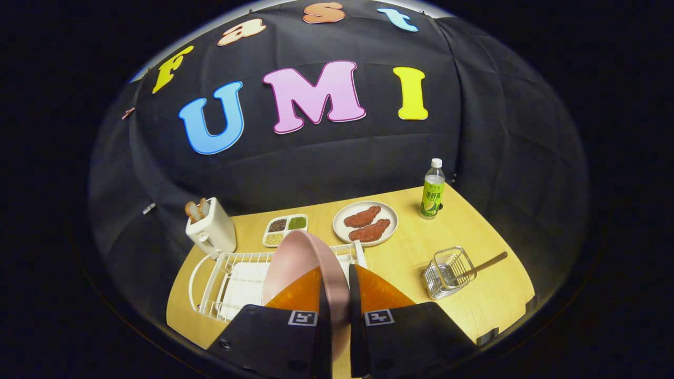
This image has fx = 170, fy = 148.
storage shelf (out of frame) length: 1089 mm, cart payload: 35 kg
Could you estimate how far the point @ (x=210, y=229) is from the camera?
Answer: That's 376 mm.
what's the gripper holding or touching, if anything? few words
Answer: a pink dish
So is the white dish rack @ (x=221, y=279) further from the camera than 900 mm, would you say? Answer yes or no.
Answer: No.
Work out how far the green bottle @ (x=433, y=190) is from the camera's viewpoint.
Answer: 435 mm, roughly.
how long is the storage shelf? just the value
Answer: 1089 mm
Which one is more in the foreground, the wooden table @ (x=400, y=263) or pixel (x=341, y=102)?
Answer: The wooden table @ (x=400, y=263).
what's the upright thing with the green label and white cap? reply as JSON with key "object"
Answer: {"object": "bottle"}
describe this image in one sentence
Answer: A fisheye view from a gripper over a wooden table with a rack, a plate of meat, a divided dish, a bottle and a wire basket, in front of a black cloth with colourful letters.
